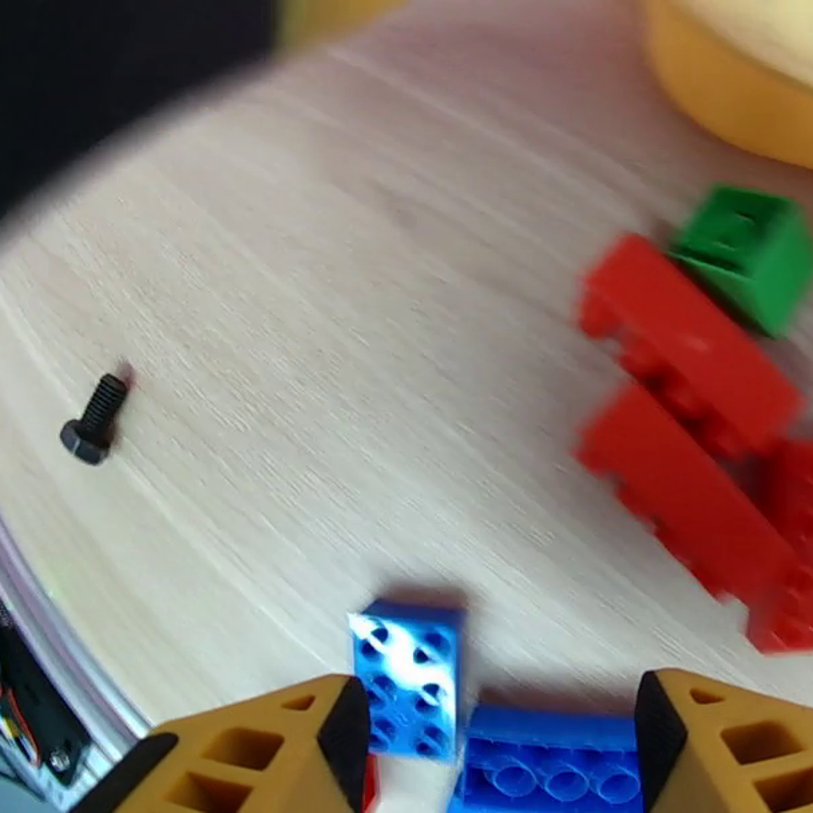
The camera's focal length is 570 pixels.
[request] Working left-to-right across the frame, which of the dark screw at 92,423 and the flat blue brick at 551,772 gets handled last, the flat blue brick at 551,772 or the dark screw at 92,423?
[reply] the flat blue brick
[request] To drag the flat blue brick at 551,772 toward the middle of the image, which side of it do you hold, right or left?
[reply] left
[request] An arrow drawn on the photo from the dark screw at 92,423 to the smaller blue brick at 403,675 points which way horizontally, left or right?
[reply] right
